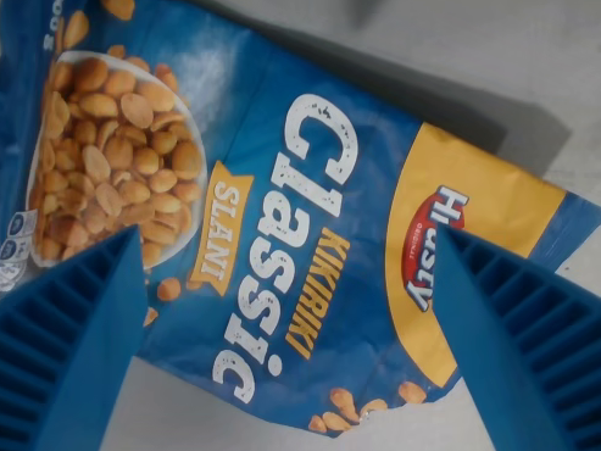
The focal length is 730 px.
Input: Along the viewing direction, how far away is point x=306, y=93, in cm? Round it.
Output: 26 cm
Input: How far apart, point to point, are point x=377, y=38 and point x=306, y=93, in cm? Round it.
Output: 4 cm
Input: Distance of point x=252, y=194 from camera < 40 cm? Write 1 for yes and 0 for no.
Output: 1
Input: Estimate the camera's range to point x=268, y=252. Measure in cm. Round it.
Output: 28 cm
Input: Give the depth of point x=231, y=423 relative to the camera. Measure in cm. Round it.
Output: 33 cm
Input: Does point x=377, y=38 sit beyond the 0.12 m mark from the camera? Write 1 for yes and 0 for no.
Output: 1
